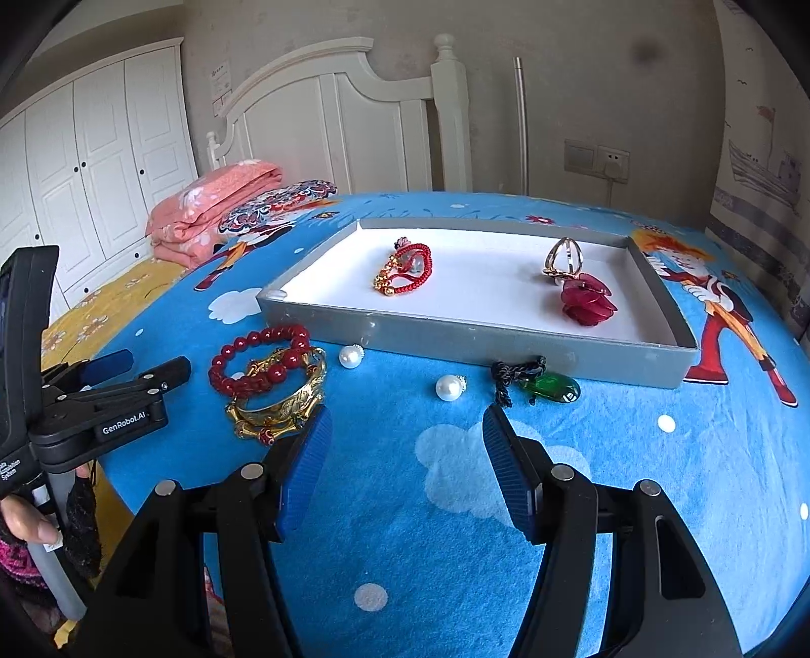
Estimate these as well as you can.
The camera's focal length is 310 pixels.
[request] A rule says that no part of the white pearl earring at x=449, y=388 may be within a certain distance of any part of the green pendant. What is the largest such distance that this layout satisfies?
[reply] Approx. 3 centimetres
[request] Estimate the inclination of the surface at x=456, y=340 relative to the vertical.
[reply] Approx. 5 degrees
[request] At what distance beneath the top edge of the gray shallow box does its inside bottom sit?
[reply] Approx. 3 centimetres
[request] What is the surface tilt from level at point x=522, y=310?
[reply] Approx. 2 degrees
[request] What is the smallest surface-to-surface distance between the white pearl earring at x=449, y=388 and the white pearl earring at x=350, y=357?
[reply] Approx. 5 centimetres
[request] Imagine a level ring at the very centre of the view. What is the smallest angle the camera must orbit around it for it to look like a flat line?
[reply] Approx. 37 degrees
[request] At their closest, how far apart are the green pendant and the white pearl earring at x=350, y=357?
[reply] Approx. 9 centimetres
